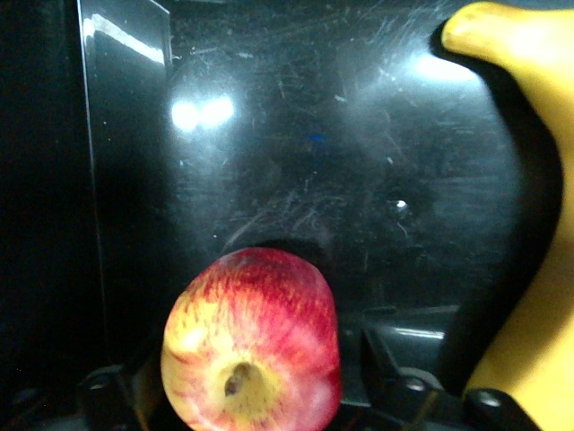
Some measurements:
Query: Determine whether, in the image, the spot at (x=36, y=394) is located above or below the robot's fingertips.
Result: below
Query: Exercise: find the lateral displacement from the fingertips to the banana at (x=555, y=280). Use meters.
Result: right 0.116 m
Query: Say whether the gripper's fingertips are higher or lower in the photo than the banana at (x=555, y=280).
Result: lower
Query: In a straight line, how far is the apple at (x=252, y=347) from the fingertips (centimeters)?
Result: 6.0 cm
